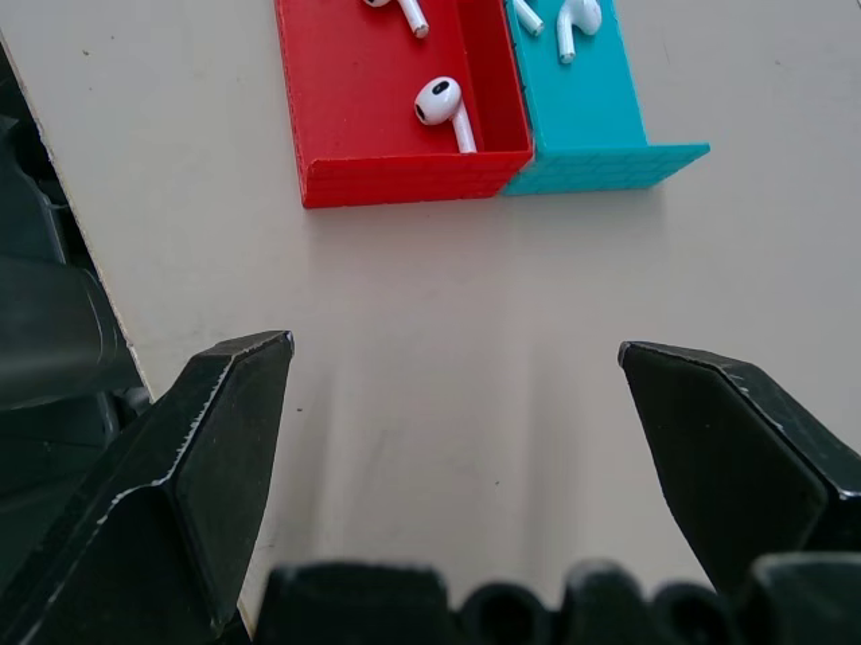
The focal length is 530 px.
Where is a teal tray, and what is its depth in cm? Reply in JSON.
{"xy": [608, 153], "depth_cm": 17.9}
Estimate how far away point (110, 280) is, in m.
0.154
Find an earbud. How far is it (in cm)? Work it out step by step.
Pixel: (440, 97)
Edges: (424, 123), (466, 112)
Apparent size = sqrt((466 - 424)^2 + (123 - 112)^2) = 43 px
True size: about 1.6 cm
Distance = focal length * true size / apparent size = 530 * 1.6 / 43 = 19.7 cm
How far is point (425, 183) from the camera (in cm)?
17.4
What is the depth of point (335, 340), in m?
0.168
